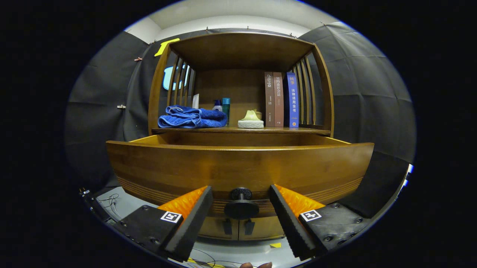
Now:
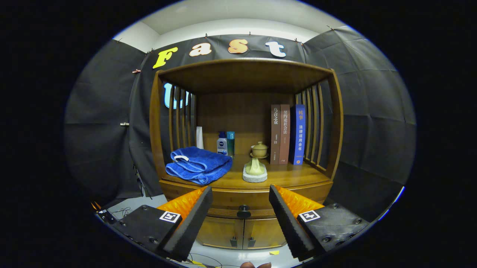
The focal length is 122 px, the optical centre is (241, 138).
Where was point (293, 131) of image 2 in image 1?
[286, 95]
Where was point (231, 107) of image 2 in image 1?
[227, 80]
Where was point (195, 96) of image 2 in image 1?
[195, 72]
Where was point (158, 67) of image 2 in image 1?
[160, 55]
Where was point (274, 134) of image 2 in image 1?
[268, 96]
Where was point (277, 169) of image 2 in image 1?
[272, 127]
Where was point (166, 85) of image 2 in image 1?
[165, 70]
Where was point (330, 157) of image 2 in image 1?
[325, 109]
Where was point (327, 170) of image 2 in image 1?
[325, 125]
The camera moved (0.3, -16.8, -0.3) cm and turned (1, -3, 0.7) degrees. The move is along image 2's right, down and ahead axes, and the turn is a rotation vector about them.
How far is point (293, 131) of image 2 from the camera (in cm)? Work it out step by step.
In image 1: (286, 95)
Lens distortion: too large to triangulate
Depth by eye ≈ 44.5 cm
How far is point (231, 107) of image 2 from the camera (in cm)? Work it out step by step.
In image 1: (227, 80)
Lens distortion: too large to triangulate
Depth by eye ≈ 61.1 cm
